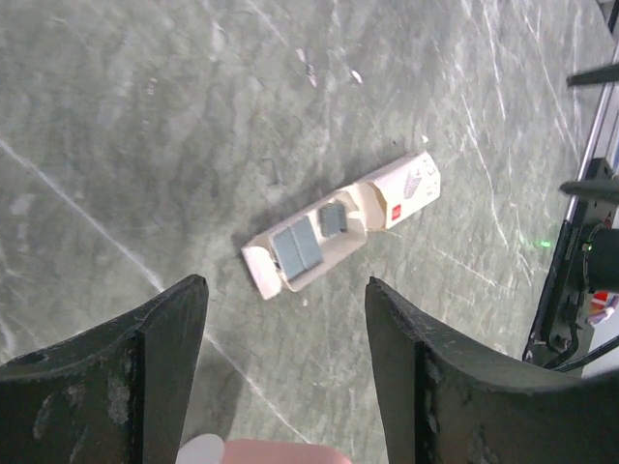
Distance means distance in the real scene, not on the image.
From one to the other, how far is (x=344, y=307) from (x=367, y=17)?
16.7cm

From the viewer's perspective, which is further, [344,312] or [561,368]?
[561,368]

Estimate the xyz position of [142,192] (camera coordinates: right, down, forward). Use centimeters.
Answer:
(-6.9, -1.6, 17.2)

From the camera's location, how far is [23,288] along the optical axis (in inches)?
5.87

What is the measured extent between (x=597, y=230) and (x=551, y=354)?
0.127 meters

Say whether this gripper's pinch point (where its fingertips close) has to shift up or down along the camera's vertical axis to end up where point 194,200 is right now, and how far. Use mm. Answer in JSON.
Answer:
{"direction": "up", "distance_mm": 32}

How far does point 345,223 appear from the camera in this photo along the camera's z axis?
0.755 feet

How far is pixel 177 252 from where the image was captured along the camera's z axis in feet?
0.599

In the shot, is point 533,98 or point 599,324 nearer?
point 533,98

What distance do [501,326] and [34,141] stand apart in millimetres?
347

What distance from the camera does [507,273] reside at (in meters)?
0.348

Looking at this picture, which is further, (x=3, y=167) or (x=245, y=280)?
(x=245, y=280)

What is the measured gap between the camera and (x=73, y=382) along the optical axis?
2.44 inches

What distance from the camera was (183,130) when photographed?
0.592 feet

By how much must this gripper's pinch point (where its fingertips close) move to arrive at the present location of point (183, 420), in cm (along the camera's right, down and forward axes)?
(-2.8, 3.6, -2.9)

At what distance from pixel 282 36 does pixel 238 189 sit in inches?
3.16

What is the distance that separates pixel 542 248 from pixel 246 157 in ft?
1.009

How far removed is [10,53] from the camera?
0.142 meters

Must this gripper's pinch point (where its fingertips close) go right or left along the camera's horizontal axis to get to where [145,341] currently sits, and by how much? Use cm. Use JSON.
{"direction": "left", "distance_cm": 2.7}

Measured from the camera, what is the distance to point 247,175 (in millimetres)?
200

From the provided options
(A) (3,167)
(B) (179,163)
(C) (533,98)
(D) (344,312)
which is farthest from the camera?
(C) (533,98)

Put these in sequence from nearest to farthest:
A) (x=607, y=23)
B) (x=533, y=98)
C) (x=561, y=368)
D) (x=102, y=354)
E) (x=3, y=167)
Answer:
1. (x=102, y=354)
2. (x=3, y=167)
3. (x=533, y=98)
4. (x=561, y=368)
5. (x=607, y=23)

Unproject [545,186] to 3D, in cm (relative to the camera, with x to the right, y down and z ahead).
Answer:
(21.2, -4.1, 37.7)

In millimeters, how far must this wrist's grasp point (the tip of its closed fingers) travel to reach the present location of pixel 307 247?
66

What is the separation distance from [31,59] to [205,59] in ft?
0.219

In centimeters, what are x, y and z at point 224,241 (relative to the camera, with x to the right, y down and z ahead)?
(-4.0, 0.4, 19.6)

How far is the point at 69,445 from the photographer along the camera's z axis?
61 mm
